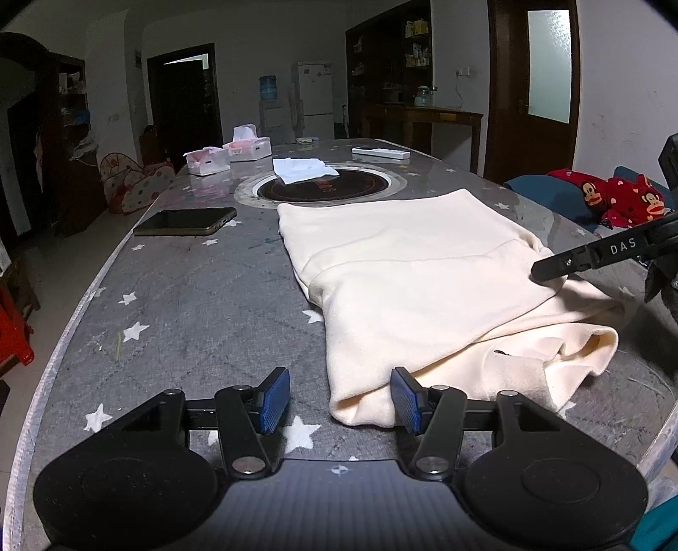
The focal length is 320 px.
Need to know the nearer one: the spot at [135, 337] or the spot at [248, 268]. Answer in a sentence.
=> That's the spot at [135, 337].
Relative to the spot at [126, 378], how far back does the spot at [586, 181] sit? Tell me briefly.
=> About 35.9 inches further away.
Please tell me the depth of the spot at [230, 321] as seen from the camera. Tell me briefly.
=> Approximately 9.1 inches.
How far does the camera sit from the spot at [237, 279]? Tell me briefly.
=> 11.1 inches.
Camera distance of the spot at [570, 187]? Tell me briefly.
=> Depth: 42.4 inches.
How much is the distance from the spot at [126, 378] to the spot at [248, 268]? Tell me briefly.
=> About 6.2 inches, straight-line.
